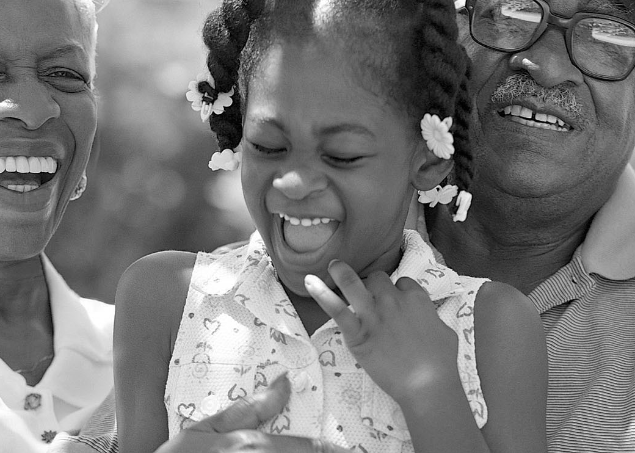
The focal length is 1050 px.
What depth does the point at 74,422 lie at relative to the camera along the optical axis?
301 centimetres

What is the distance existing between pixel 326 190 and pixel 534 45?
114 centimetres

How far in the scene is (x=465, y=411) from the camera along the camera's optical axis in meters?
2.13

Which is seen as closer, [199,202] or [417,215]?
[417,215]

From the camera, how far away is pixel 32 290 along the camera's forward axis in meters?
3.31

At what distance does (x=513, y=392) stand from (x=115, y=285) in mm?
5450

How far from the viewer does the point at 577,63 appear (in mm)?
3028

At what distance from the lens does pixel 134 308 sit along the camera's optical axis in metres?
2.43

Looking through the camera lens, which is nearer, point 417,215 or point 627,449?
point 627,449

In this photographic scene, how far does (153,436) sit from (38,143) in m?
1.03

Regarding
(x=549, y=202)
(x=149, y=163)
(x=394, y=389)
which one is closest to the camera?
(x=394, y=389)

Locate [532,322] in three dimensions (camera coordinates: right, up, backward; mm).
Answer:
(474, -211, -2326)

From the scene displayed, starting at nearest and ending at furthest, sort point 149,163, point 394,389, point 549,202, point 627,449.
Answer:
point 394,389, point 627,449, point 549,202, point 149,163

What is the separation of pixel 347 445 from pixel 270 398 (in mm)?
193

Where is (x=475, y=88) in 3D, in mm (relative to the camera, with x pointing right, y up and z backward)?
(470, 411, -3122)

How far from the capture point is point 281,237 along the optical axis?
2.27 metres

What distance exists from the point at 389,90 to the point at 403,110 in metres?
0.06

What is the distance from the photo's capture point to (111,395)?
292cm

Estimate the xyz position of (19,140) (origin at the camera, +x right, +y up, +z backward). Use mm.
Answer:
(-845, 245, -2947)

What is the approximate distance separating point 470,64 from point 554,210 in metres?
0.88

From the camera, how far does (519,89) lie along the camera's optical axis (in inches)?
120

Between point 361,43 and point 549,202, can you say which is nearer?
point 361,43

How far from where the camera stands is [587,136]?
122 inches
